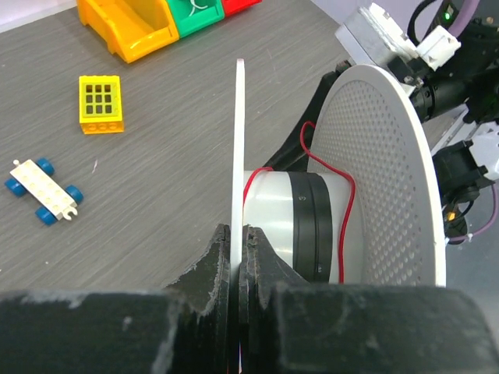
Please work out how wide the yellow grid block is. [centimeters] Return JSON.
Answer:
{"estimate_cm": 6.3}
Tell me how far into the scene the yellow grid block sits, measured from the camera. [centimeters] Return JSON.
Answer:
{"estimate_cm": 54.4}
